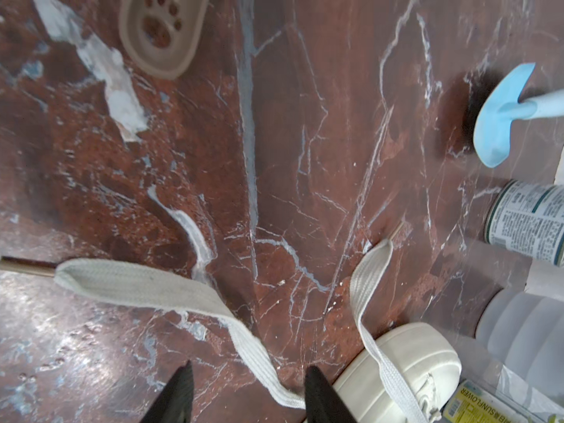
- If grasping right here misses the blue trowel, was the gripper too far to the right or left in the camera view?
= left
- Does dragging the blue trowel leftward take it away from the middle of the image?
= no
